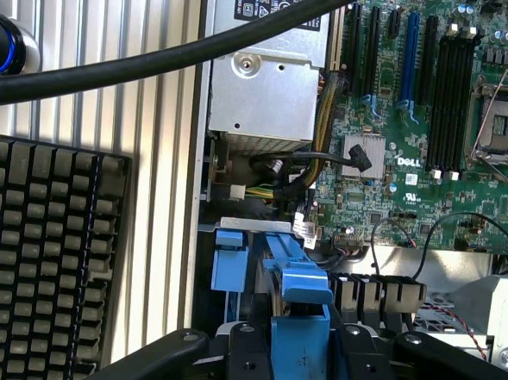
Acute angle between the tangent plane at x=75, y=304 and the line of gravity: 83°
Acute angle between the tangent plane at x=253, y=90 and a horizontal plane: 1°
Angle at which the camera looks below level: 86°
